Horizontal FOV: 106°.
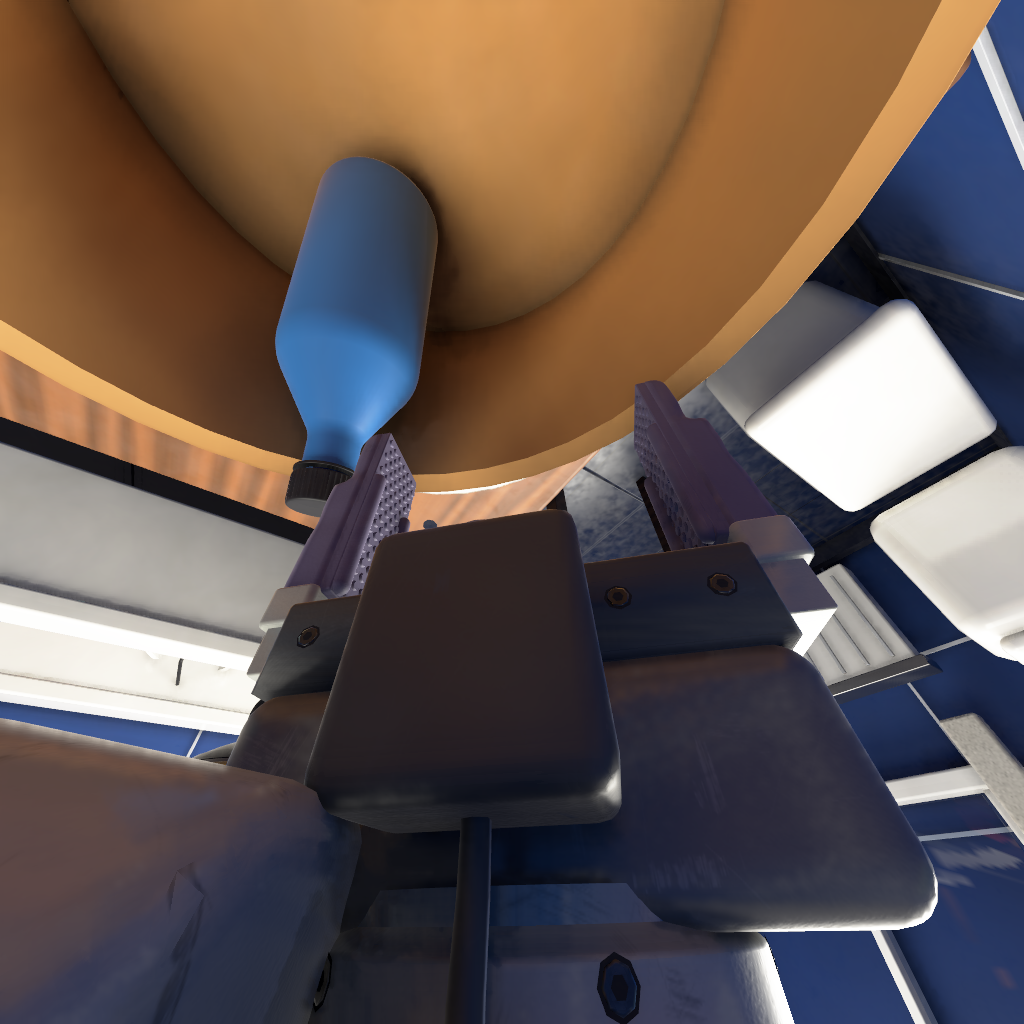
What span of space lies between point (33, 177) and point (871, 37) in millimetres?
300

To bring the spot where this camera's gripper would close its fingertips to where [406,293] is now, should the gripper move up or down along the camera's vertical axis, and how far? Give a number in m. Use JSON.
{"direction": "up", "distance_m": 0.082}

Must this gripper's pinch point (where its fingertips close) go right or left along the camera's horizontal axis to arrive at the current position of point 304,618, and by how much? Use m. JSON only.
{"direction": "left", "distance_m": 0.045}

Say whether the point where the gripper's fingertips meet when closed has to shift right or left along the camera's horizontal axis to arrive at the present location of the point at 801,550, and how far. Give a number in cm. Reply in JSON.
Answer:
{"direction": "right", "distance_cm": 5.7}

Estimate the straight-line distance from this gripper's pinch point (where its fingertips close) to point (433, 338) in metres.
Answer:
0.186

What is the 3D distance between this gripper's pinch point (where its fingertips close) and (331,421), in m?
0.088

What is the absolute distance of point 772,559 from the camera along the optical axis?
77 millimetres

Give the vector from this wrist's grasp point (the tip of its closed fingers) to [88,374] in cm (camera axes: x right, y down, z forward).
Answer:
(-17.8, -2.8, 0.4)

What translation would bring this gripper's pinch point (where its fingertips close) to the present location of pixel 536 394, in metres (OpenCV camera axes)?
(0.013, -0.040, 0.070)

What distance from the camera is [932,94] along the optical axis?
91 mm

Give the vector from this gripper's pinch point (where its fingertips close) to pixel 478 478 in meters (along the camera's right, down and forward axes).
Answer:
(-0.019, 0.012, 0.052)

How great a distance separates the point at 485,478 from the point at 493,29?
0.701 ft

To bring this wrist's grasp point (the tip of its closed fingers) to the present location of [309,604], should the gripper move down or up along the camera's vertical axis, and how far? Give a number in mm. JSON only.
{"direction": "down", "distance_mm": 50}

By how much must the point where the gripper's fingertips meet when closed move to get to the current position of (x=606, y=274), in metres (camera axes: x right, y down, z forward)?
(0.059, -0.122, 0.087)

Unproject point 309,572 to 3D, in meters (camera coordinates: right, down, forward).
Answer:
(-0.055, 0.016, 0.103)

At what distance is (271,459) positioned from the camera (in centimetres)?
19.7

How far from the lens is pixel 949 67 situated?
0.286 feet

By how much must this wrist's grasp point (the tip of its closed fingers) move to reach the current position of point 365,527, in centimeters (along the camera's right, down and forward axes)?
(-4.6, 3.5, -4.0)

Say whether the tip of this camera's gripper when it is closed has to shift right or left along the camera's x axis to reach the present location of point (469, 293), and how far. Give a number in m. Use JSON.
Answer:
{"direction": "left", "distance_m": 0.032}

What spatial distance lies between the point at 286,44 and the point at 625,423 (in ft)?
0.815
